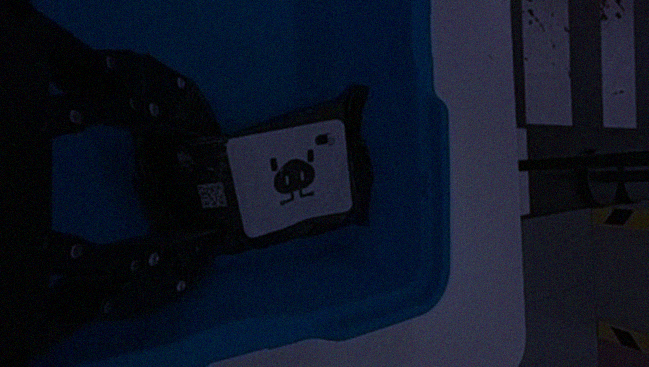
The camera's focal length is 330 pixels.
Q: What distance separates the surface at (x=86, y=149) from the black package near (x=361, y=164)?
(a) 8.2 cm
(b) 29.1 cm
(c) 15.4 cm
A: (c) 15.4 cm
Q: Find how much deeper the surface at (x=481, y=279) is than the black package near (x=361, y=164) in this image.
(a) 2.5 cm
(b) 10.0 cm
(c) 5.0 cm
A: (b) 10.0 cm
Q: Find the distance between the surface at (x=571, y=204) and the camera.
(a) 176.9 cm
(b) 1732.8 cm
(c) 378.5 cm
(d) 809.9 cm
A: (a) 176.9 cm
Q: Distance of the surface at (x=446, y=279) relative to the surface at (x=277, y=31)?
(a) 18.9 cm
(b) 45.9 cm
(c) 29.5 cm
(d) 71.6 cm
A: (a) 18.9 cm
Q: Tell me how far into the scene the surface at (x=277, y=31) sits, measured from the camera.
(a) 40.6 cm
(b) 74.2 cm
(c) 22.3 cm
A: (c) 22.3 cm
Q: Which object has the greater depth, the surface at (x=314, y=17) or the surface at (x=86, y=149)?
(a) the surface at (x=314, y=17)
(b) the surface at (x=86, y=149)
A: (a) the surface at (x=314, y=17)
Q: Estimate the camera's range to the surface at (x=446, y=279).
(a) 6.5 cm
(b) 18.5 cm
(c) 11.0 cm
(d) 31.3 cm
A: (b) 18.5 cm
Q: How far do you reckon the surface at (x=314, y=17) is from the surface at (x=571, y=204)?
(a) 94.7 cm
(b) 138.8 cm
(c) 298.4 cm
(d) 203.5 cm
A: (d) 203.5 cm
